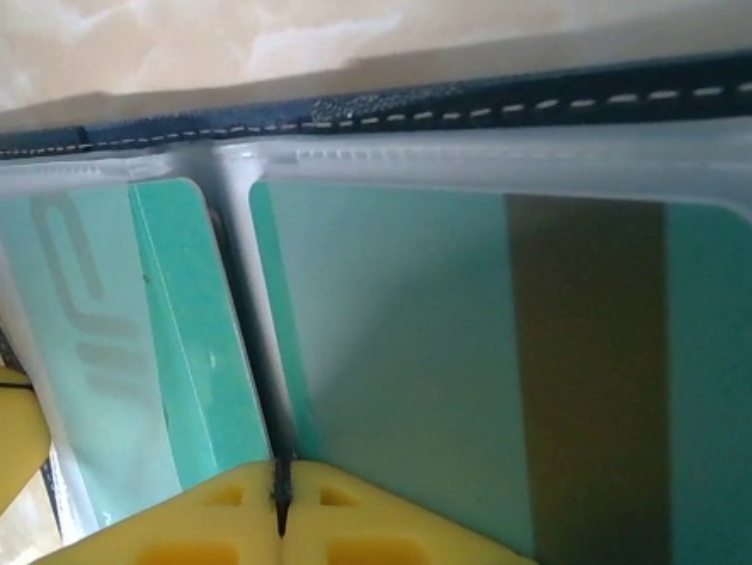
What's the distance from the claw tips to the teal credit card @ (536, 365)?
4.4 centimetres

